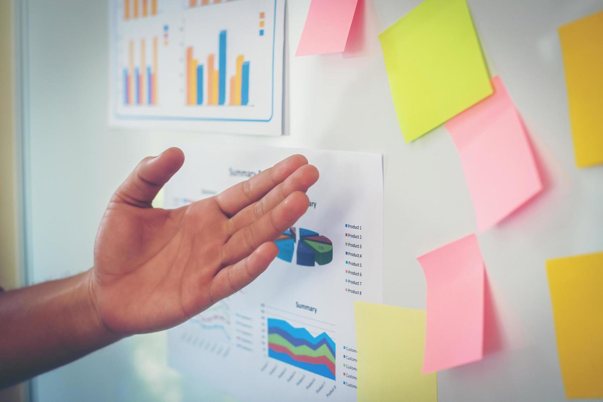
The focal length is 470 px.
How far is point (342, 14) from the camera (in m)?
0.28
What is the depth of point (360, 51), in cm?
28.7
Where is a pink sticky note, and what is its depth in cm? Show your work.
Pixel: (495, 157)
Edges: (492, 79), (503, 218)
Apparent size = sqrt((503 - 492)^2 + (218 - 79)^2) = 139 px
Physical size ≈ 7.4 cm
Depth = focal length * physical size / apparent size = 470 * 7.4 / 139 = 25.0 cm
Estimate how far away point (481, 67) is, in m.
0.25
